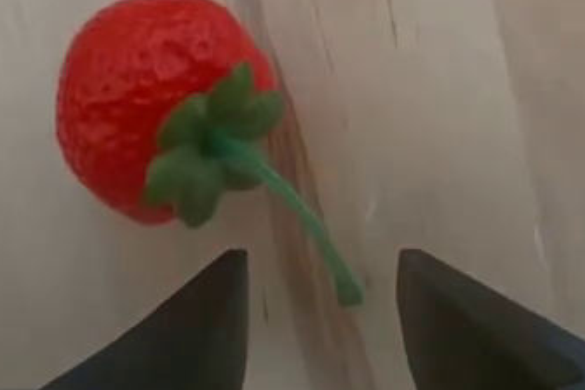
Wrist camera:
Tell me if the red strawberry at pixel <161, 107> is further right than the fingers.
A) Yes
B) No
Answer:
B) No
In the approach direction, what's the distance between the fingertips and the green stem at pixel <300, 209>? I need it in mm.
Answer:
7 millimeters
